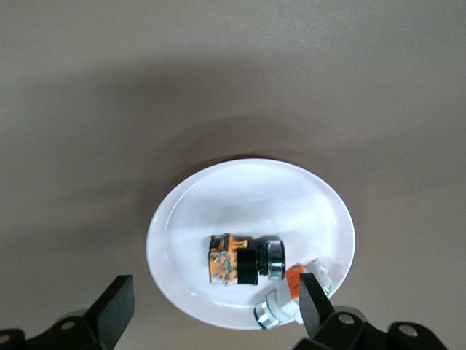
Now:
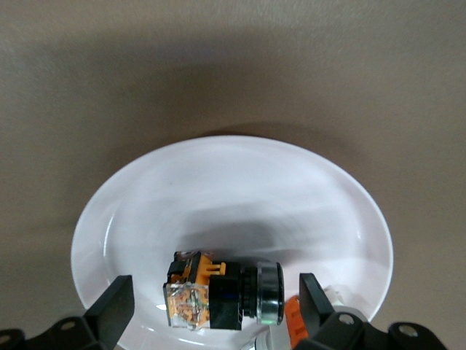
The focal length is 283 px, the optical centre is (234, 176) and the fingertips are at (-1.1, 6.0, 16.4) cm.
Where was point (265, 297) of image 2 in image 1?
[273, 261]
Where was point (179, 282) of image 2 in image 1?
[218, 252]
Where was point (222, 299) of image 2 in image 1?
[245, 262]
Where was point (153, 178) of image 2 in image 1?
[200, 186]
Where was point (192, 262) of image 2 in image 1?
[224, 241]
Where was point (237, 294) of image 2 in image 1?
[255, 260]
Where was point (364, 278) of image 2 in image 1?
[339, 250]
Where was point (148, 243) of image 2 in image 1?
[194, 229]
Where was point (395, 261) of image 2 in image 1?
[356, 238]
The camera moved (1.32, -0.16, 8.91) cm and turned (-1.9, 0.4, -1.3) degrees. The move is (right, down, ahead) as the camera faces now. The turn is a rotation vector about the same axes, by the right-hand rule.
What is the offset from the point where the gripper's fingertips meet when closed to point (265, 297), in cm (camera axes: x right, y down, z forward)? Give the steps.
In image 1: (273, 261)
Lens distortion: small
With the camera's turn undone = (273, 261) rotated by (1.9, -0.4, 1.3) degrees = (269, 252)
Shift in y = 252 - 297 = -45 px
Pixels from centre = 252 - 176 = 76 px
Depth = (focal length · move down - pixels from centre · move ahead) / shift = (283 · (-0.16) - 76 · 8.91) / (-45) = (-45.28 - 677.16) / (-45) = -722.44 / (-45) = 16.1 cm
Right of the camera = (x - centre x) · depth / focal length = (265 - 234) · 16.1 / 283 = 1.8 cm
Down from the camera = (y - centre y) · depth / focal length = (297 - 176) · 16.1 / 283 = 6.9 cm
Offset = (right, down, depth) - fingertips = (1.8, 6.9, 16.1) - (-1.1, 6.0, 16.4) = (2.9, 0.9, -0.3) cm
Between the fingers? maybe
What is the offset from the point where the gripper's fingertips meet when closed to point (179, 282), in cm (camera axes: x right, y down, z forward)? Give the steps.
In image 1: (218, 252)
Lens distortion: small
With the camera's turn undone = (218, 252) rotated by (1.9, -0.4, 1.3) degrees = (215, 242)
Shift in y = 242 - 282 = -40 px
Pixels from centre = 242 - 176 = 66 px
Depth = (focal length · move down - pixels from centre · move ahead) / shift = (283 · (-0.16) - 66 · 8.91) / (-40) = (-45.28 - 588.06) / (-40) = -633.34 / (-40) = 15.8 cm
Right of the camera = (x - centre x) · depth / focal length = (179 - 234) · 15.8 / 283 = -3.1 cm
Down from the camera = (y - centre y) · depth / focal length = (282 - 176) · 15.8 / 283 = 5.9 cm
Offset = (right, down, depth) - fingertips = (-3.1, 5.9, 15.8) - (-1.1, 6.0, 16.4) = (-2.0, -0.1, -0.6) cm
Between the fingers? maybe
